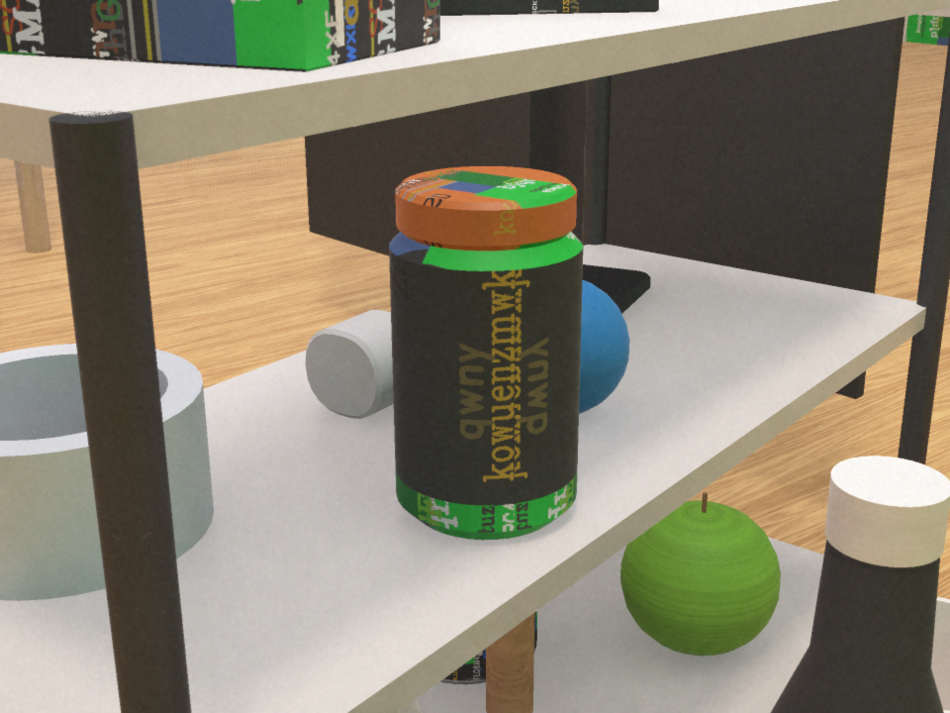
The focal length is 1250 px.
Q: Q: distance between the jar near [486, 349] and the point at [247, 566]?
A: 10.4cm.
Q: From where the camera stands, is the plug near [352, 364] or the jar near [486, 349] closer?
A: The jar.
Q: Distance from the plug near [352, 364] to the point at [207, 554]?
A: 11.8cm.
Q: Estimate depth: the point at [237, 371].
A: 105.1cm.
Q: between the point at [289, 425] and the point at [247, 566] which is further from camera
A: The point at [289, 425].
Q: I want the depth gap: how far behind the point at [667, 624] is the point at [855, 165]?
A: 11.8cm.
